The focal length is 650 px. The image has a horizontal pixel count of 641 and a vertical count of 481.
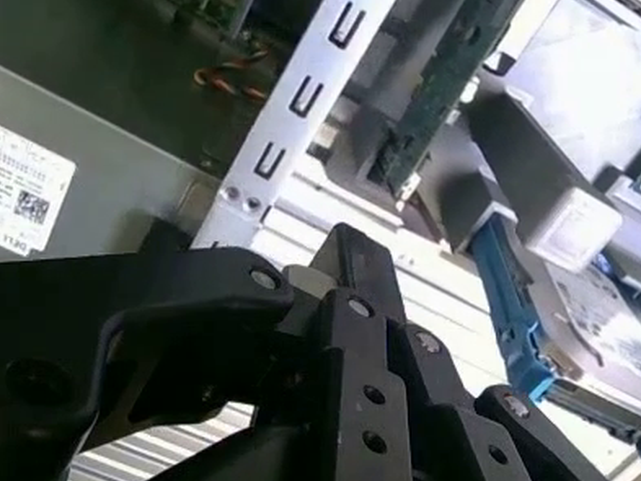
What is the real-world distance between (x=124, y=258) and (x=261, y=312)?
0.076ft

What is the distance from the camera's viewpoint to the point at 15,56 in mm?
207

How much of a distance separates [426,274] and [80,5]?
0.802ft

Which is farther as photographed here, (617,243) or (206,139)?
(617,243)

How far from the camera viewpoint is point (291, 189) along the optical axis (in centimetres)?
38.2

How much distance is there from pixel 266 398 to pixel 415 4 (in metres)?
0.274

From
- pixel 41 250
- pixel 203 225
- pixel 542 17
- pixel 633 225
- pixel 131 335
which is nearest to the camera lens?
pixel 131 335

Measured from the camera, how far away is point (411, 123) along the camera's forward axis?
0.308 m

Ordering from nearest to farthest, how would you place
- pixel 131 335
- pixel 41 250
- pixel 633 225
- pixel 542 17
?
1. pixel 131 335
2. pixel 41 250
3. pixel 542 17
4. pixel 633 225

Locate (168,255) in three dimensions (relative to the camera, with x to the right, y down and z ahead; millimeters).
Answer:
(-24, 2, 105)

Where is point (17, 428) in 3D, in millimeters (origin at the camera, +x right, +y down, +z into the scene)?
(-30, 19, 64)

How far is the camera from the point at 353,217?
390mm

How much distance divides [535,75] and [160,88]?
198 millimetres

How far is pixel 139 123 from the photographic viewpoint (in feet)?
0.703

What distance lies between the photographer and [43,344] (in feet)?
0.245

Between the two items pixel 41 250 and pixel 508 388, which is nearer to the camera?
pixel 508 388

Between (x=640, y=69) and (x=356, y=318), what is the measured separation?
0.966ft

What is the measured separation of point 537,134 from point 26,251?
215 millimetres

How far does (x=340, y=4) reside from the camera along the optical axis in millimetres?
172

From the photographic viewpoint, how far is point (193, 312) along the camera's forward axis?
95 millimetres

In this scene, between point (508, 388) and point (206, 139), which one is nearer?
point (508, 388)

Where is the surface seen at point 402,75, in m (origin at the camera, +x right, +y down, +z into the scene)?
(0.043, -0.087, 0.346)

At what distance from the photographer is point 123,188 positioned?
0.214m
